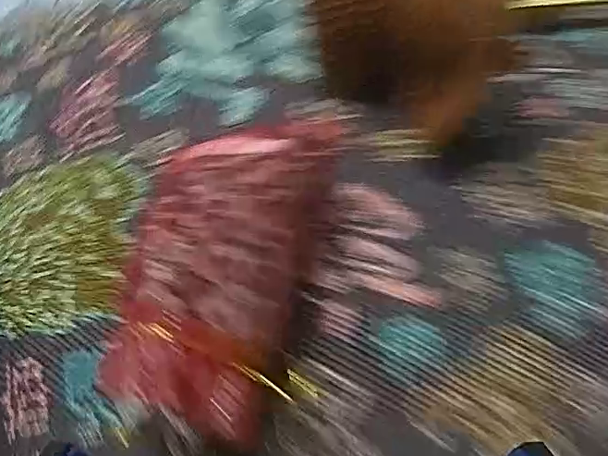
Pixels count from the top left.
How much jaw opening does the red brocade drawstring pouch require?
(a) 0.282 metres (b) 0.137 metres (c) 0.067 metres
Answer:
(c) 0.067 metres
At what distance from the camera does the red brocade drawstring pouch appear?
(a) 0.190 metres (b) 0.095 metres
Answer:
(a) 0.190 metres
